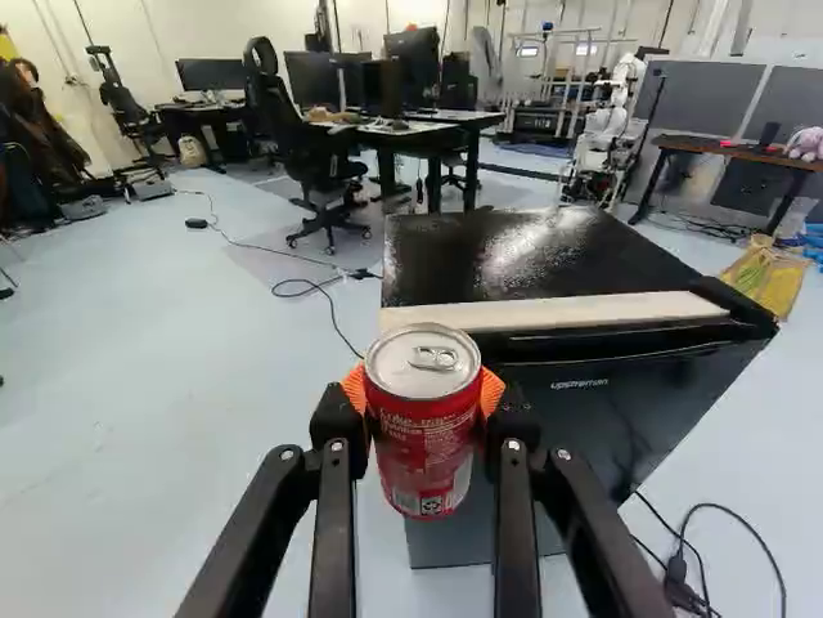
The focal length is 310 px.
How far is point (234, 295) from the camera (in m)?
1.834
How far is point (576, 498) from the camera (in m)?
0.104
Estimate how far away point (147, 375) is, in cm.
134.3
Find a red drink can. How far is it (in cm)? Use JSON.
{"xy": [425, 439], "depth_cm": 13.9}
